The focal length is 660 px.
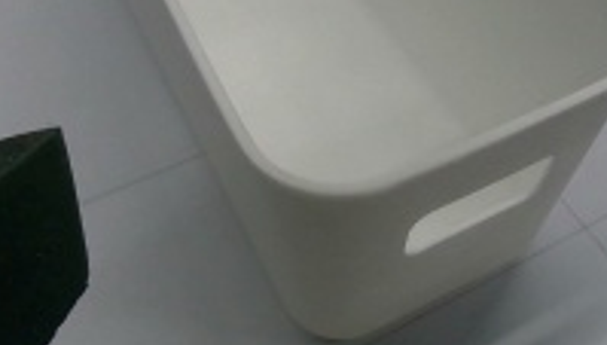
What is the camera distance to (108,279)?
22.1cm

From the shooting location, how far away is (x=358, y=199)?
0.12 m

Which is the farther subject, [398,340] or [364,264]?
[398,340]

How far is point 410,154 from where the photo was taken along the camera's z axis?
0.24m

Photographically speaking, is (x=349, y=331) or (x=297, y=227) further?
(x=349, y=331)

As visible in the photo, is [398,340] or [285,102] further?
[285,102]

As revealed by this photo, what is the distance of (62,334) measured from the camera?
211 mm

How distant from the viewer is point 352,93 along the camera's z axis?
0.26 meters

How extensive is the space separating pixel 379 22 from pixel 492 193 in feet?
0.30

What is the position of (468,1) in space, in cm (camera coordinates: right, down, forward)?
(5.3, -5.4, 20.9)

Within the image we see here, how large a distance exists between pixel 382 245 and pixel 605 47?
2.92 inches

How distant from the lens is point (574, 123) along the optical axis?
0.14 m

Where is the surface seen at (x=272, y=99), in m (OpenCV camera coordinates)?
(-0.011, -0.028, 0.260)

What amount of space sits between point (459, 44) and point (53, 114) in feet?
0.51

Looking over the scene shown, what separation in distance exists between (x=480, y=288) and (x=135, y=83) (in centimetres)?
15.5

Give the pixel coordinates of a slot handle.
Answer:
(480, 206)

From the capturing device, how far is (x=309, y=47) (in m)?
0.28

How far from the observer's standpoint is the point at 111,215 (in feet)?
0.77
